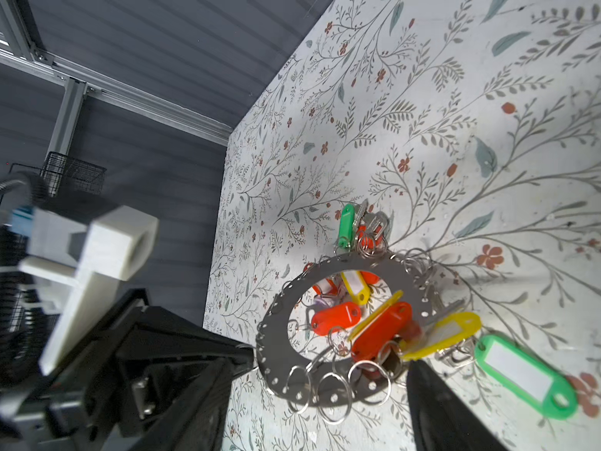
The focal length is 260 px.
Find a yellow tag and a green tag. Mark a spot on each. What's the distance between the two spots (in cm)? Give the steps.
Yellow tag: at (456, 326), depth ≈ 14.4 cm
Green tag: at (544, 389), depth ≈ 14.0 cm
Gap across the image ≈ 5.5 cm
Depth gap = 14.4 - 14.0 = 0.4 cm
Straight-line distance = √(gap across the image² + depth gap²) = √(5.5² + 0.4²) = 5.5 cm
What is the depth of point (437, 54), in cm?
23.2
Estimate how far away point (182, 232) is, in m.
0.759
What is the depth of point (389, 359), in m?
0.148
